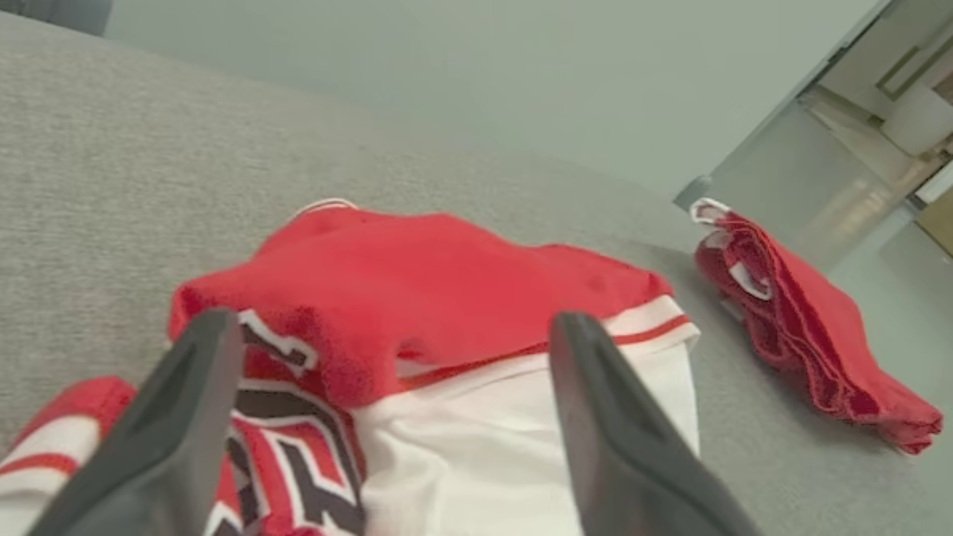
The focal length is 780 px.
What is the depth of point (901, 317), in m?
2.070
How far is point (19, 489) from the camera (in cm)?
11.9
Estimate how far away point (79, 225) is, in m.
0.217
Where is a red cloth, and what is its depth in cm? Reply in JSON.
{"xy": [804, 326], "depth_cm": 38.3}
